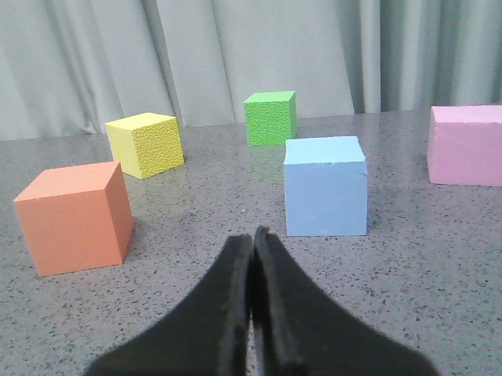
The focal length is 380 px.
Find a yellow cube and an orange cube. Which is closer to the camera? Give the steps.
Yellow cube: pixel (147, 144), depth ≈ 43.9 cm
Orange cube: pixel (74, 218), depth ≈ 26.9 cm
Comparison: 26.9 < 43.9
Answer: orange cube
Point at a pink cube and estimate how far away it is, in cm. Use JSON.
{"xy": [467, 144], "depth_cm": 33.9}
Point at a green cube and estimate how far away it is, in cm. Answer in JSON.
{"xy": [271, 117], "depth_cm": 50.1}
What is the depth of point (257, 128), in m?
0.511
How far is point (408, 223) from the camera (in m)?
0.302
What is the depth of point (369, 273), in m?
0.250
